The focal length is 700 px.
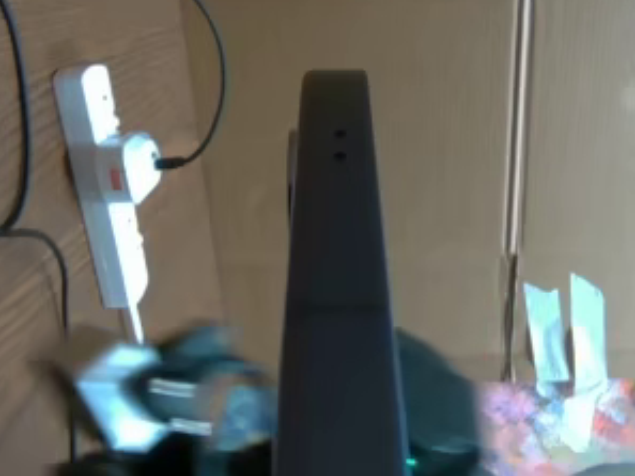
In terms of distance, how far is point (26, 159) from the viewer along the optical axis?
19.39 inches

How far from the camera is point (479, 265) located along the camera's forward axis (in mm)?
1015

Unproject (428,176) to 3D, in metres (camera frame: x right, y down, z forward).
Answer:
(0.156, -0.086, 0.969)

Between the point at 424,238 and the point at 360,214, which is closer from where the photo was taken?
the point at 360,214

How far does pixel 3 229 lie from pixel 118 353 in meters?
0.244

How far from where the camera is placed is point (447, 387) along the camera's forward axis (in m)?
0.291

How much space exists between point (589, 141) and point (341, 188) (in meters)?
0.917

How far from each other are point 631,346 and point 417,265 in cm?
36.3

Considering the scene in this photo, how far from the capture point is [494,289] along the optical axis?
3.369 ft

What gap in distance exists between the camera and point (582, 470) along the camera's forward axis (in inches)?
45.21

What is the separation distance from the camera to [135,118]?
0.719 metres

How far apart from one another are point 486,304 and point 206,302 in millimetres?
415

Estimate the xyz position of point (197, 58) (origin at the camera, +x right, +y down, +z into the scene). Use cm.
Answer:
(-15.5, -23.4, 92.7)

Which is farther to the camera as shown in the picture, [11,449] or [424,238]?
[424,238]

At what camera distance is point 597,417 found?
1.103m

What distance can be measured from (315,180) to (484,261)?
939 millimetres

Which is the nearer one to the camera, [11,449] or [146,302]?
[11,449]

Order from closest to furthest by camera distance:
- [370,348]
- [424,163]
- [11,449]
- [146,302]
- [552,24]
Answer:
[370,348]
[11,449]
[146,302]
[552,24]
[424,163]

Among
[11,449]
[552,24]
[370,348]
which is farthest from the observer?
[552,24]

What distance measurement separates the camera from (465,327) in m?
1.055

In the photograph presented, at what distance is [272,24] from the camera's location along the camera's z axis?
35.76 inches

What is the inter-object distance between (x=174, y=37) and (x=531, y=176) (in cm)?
50.6

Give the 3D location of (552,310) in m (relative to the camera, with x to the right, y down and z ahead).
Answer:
(0.357, 0.110, 1.035)
